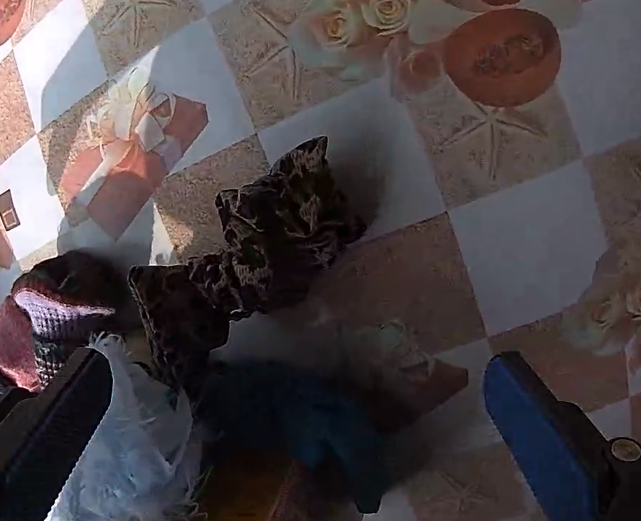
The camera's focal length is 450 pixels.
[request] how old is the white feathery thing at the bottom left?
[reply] Can't tell its age from a photo.
[request] I'd like the distance from the camera to the leopard scrunchie located at (262,242). (in mm) Answer in JSON.
[reply] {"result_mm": 151}
[request] how far between the leopard scrunchie located at (262,242) and the surface at (566,468)
(in mm) Answer in JSON.
[reply] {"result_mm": 114}
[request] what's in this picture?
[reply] A dark patterned piece of crumpled fabric lies on a checkered surface printed with roses and starfish, next to a white feathery item, some knitted material and something dark teal, with two gripper jaws at the lower edges.
[request] Of the surface at (103,93) and the surface at (555,499), which lies nearer to the camera? Answer in JSON.
[reply] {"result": "surface at (555,499)"}
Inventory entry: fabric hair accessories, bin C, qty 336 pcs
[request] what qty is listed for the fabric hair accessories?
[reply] The entry lists 336 pcs.
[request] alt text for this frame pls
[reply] Gripper jaws over a checkered, printed surface with crumpled fabric and fluffy items on it.
